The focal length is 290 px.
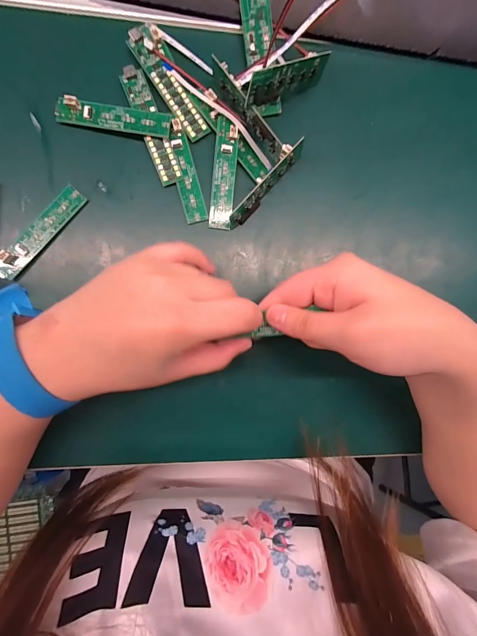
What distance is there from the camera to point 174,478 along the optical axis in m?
0.25

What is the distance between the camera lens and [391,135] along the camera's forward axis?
248 mm

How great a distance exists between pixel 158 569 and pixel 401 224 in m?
0.30

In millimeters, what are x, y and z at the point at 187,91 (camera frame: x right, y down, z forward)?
(-39, -173, 223)

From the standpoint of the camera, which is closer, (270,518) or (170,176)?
(270,518)

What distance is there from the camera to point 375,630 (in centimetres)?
14.6

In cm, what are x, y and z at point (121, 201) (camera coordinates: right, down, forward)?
(-9.1, -9.1, 22.7)

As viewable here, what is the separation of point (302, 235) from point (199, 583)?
0.795ft

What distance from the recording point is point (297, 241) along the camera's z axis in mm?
243

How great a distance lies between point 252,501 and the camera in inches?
8.08

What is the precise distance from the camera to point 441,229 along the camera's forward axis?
10.08 inches

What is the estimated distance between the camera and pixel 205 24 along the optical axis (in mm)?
226

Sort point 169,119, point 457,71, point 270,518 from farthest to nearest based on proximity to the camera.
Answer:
point 457,71 > point 169,119 > point 270,518

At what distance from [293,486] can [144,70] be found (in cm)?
34.7

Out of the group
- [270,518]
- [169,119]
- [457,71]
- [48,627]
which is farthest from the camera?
[457,71]

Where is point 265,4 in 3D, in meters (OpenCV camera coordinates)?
(0.020, -0.235, 0.218)

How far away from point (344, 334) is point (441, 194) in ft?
0.63

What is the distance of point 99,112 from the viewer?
0.21 m

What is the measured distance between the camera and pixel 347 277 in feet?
0.53

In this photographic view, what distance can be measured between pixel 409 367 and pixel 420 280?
0.468 ft

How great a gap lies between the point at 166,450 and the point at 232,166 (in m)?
0.25

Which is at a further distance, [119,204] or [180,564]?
[119,204]

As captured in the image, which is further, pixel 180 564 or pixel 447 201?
pixel 447 201
